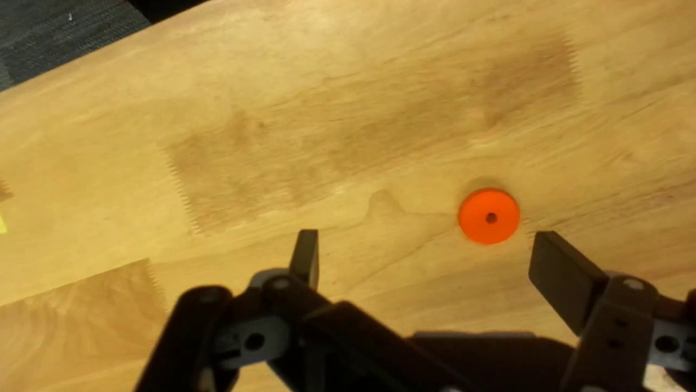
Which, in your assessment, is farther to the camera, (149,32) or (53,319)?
(53,319)

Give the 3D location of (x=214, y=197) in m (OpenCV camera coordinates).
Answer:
(-0.097, 0.001, 0.291)

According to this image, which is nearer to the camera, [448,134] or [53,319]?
[448,134]

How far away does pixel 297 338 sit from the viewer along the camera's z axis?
0.325 ft

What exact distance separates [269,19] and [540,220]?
220mm

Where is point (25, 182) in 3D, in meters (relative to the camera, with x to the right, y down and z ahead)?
(-0.247, -0.011, 0.308)

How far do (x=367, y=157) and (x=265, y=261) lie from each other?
108mm

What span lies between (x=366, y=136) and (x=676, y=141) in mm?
189

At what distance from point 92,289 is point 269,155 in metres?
0.18

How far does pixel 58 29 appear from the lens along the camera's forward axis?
1.16 m

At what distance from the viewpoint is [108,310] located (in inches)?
12.65

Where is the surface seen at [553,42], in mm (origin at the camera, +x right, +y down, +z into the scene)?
(124, -92, 242)

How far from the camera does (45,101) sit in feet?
0.96

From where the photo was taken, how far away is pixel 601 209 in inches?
10.09

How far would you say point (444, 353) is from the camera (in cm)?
8.7

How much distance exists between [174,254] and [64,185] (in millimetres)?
98

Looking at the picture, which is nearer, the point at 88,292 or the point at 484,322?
the point at 484,322

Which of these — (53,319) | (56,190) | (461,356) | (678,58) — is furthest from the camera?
(53,319)

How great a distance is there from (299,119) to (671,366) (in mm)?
224

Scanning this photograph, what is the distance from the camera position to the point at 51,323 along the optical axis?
1.085 ft

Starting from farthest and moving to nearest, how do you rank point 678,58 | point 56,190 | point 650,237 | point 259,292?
point 56,190 → point 650,237 → point 678,58 → point 259,292

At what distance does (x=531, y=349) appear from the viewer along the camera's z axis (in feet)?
0.30

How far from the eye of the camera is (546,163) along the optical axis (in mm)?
255
